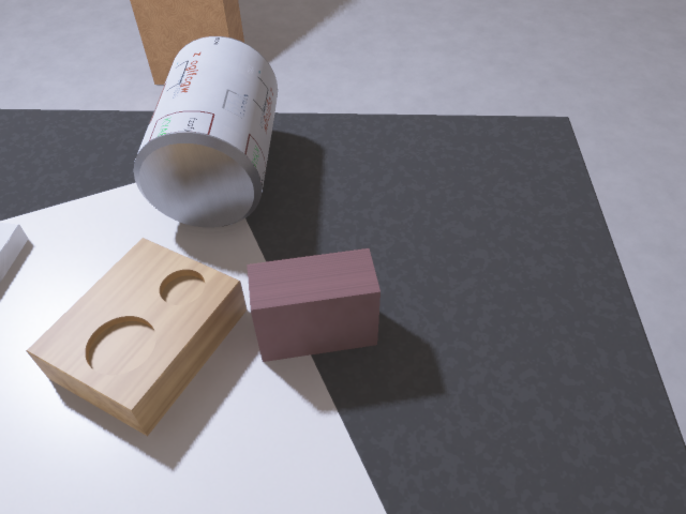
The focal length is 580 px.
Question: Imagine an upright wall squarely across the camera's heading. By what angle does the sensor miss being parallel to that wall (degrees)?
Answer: 49

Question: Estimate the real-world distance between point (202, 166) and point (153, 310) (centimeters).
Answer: 8.5

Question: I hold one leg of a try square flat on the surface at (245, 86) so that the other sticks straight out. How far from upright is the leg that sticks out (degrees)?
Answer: 41

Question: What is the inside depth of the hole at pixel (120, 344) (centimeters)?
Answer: 0.5

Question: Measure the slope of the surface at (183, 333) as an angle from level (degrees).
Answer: 0

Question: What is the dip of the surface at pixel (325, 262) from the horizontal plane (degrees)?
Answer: 0

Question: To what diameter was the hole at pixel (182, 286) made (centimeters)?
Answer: 2.4

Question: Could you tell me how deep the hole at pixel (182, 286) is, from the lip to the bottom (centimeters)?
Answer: 0.5

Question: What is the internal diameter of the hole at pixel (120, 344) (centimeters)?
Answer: 3.4

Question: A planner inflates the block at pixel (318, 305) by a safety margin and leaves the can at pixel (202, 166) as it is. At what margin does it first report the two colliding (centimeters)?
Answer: 6.5

